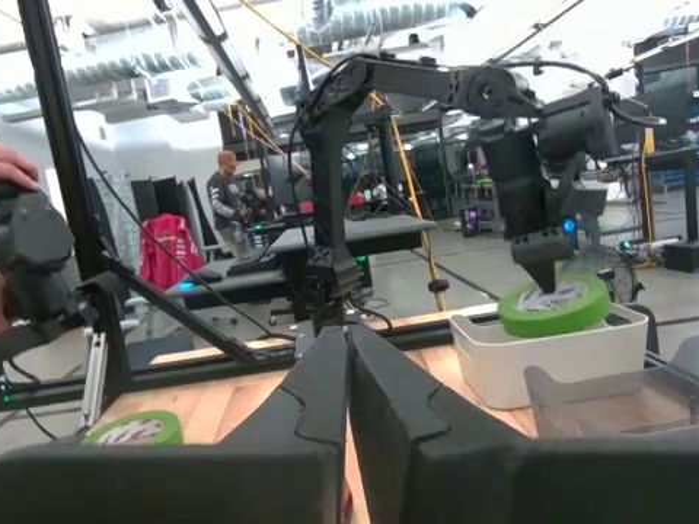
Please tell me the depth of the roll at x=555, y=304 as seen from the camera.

approx. 56.6 cm

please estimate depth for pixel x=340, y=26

approx. 462.2 cm

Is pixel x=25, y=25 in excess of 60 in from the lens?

no

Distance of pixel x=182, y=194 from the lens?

approx. 472.2 cm

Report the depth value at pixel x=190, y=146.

approx. 496.3 cm

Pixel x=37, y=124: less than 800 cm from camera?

yes

